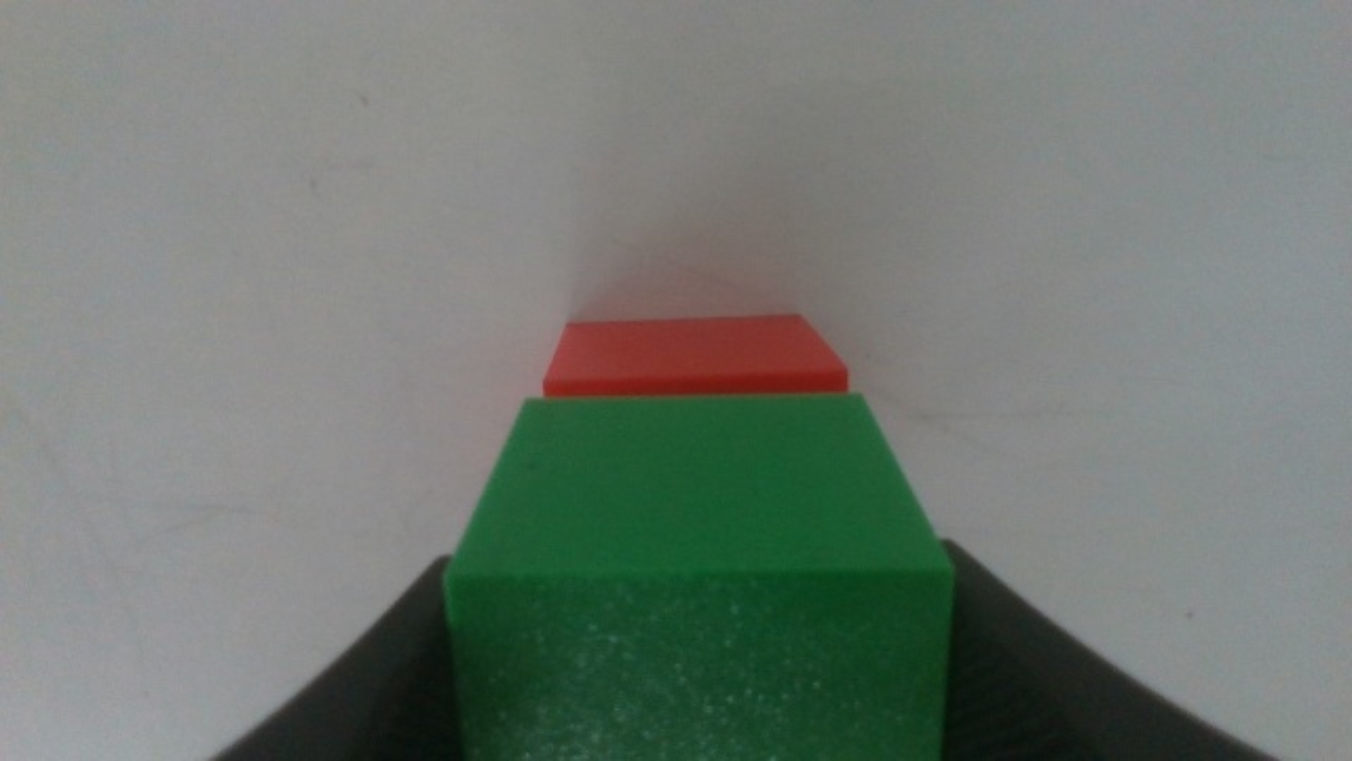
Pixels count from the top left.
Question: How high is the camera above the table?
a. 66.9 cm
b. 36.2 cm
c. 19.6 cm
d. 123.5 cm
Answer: c

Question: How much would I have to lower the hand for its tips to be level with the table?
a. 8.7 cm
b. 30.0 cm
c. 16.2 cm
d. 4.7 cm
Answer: a

